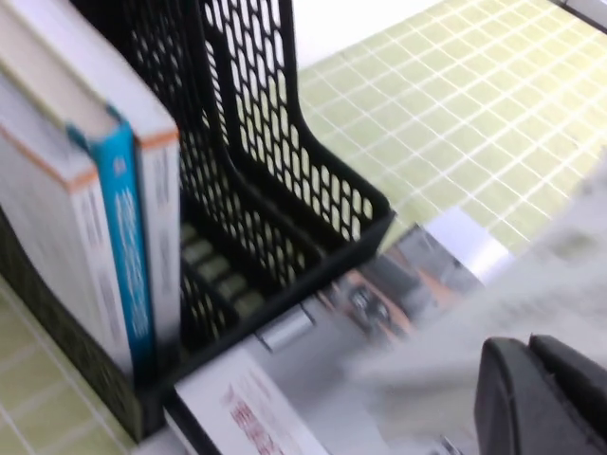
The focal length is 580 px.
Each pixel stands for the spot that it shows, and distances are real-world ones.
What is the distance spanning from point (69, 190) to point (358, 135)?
483 millimetres

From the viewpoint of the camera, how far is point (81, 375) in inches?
18.47

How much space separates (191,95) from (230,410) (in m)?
0.28

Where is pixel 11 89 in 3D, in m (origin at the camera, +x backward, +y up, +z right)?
(-0.263, 0.065, -0.132)

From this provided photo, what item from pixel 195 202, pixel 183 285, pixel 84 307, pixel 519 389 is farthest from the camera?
pixel 195 202

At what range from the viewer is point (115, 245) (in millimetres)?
304

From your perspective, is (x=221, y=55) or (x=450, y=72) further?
(x=450, y=72)

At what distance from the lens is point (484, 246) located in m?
0.59

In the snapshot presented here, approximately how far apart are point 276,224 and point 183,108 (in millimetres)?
139

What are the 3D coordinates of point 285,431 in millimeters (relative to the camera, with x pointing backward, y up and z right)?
(-362, -124, -12)

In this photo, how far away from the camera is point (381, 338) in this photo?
418 millimetres

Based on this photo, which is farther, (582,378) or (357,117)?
(357,117)

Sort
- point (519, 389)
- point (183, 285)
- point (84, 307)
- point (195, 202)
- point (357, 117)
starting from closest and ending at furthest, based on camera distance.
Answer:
1. point (519, 389)
2. point (84, 307)
3. point (183, 285)
4. point (195, 202)
5. point (357, 117)

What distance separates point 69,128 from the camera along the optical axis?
248 millimetres

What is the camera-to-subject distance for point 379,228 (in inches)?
18.39

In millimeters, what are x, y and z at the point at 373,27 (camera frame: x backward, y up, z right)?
(-807, 287, 94)

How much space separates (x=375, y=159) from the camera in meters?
0.67

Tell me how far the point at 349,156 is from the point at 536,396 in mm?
590

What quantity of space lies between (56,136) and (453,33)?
73.4cm

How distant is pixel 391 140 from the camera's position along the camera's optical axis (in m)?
0.69

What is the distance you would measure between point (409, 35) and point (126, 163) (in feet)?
2.19

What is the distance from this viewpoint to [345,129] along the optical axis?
696 millimetres

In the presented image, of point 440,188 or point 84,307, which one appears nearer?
point 84,307
